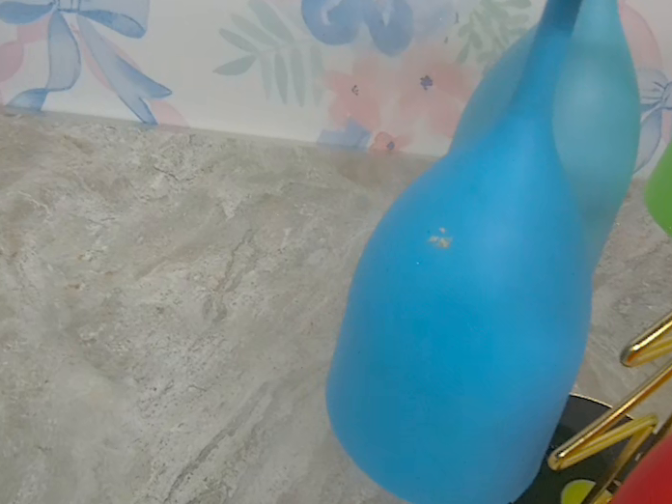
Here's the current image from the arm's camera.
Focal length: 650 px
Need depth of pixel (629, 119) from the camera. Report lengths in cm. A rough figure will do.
27

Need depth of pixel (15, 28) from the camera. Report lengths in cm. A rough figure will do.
59

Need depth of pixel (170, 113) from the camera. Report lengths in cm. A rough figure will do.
63

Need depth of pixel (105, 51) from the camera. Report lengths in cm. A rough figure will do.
60

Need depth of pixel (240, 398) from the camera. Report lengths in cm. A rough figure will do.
41

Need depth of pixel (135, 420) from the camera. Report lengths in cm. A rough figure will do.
39

